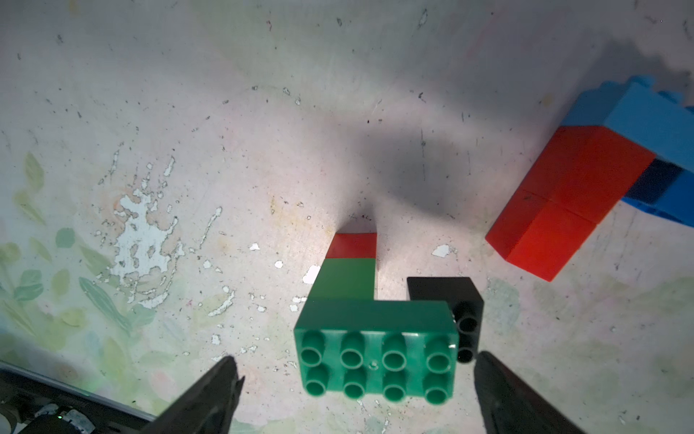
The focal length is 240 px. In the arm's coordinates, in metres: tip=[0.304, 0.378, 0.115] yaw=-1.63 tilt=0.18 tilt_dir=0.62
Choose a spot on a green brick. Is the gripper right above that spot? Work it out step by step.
Green brick: pixel (358, 339)
Spot straight below the gripper: (352, 363)
Error right in the image ≈ 0.003 m
Error up in the image ≈ 0.018 m
Image right, in the arm's axes = (cos(yaw), sin(yaw)) = (cos(-1.63), sin(-1.63)) = (-0.059, -0.998)
Image up, in the arm's axes = (-sin(yaw), cos(yaw)) = (0.998, -0.059)
Move = error right × image right + error up × image up = 0.003 × (-0.059, -0.998) + 0.018 × (0.998, -0.059) = (0.018, -0.004) m
Goal = tip + move = (0.304, 0.378) + (0.018, -0.004) = (0.322, 0.374) m
Length of the move = √(0.018² + (-0.004)²) = 0.018 m
Lined up (within 0.02 m)? 0.018 < 0.02, so yes
